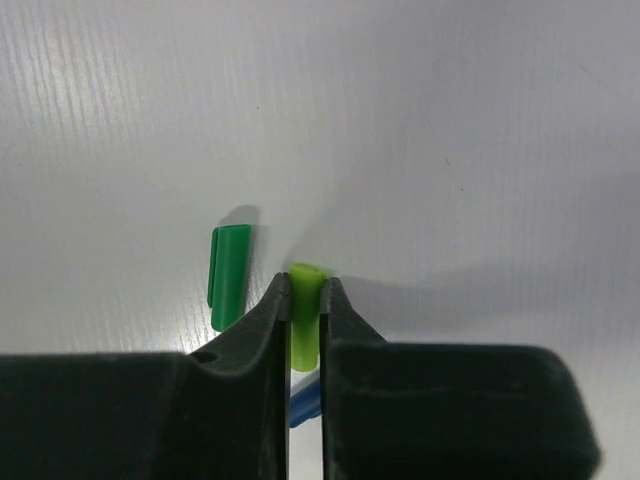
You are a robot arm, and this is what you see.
camera-to-spot at pixel (x=255, y=246) distance (centimetres):
14.8
the spot at pixel (x=327, y=167) distance from lens (centimetres):
14.1
the spot at pixel (x=327, y=167) to the spot at pixel (x=530, y=327) dist (centimetres):
10.0
the spot at pixel (x=311, y=293) camera distance (centimetres):
14.5
the spot at pixel (x=252, y=90) camera distance (centimetres):
13.6
depth of the spot at pixel (x=530, y=327) (centimetres):
15.3
